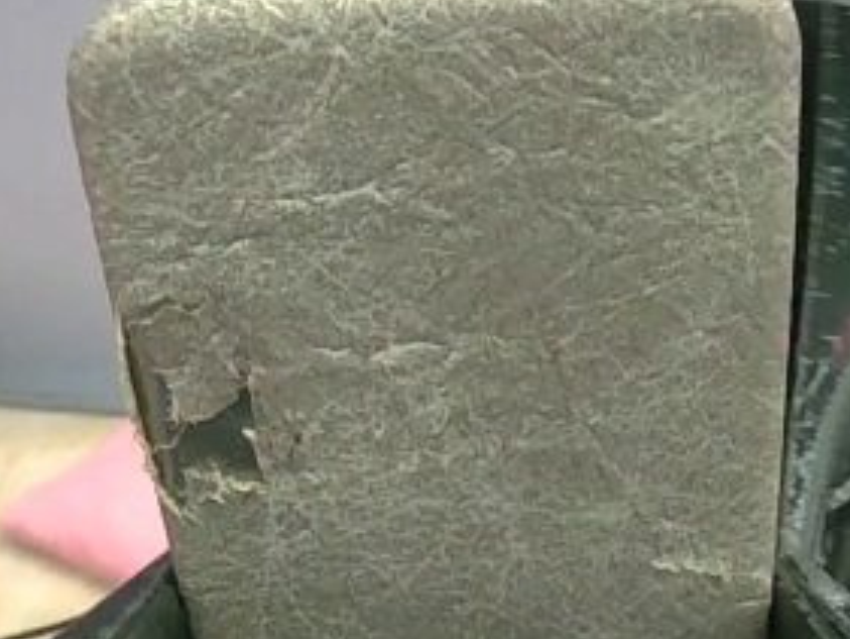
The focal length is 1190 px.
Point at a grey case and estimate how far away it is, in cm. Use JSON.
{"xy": [440, 192], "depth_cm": 10.7}
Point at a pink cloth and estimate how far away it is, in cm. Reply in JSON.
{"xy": [95, 522], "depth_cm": 75.0}
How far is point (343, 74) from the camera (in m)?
0.10
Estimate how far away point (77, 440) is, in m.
0.87
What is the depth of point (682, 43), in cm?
10.1
